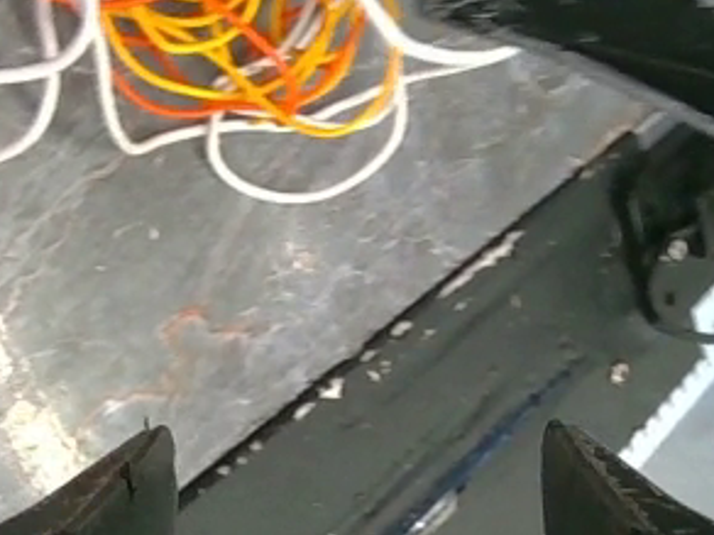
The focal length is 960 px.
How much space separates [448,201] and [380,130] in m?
0.04

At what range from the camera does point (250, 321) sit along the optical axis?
0.857ft

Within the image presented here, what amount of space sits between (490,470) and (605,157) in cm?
12.6

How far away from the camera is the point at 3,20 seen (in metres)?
0.21

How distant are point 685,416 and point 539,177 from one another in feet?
0.48

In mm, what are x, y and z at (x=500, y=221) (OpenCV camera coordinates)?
(49, -15, 327)

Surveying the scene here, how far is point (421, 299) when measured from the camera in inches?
12.09

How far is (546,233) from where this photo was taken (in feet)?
1.12

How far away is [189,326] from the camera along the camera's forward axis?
249mm

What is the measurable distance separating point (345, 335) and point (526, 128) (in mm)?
103

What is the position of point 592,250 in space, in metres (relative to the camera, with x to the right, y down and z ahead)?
(0.089, -0.006, 0.361)

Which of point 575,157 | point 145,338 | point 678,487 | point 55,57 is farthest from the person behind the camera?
point 678,487

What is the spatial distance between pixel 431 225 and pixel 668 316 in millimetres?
135

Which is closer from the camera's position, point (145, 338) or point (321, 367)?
point (145, 338)

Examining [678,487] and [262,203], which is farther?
[678,487]

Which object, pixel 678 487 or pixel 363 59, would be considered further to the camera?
pixel 678 487

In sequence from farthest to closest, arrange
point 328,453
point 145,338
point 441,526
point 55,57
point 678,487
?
point 678,487, point 441,526, point 328,453, point 145,338, point 55,57

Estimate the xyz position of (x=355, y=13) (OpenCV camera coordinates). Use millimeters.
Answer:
(0, -71, 274)

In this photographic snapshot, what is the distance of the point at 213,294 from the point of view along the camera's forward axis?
25.3 cm

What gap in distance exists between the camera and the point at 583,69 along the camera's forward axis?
0.19 meters

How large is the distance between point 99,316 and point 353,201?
8.6cm

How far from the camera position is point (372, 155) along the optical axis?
0.29 metres

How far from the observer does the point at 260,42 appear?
246mm
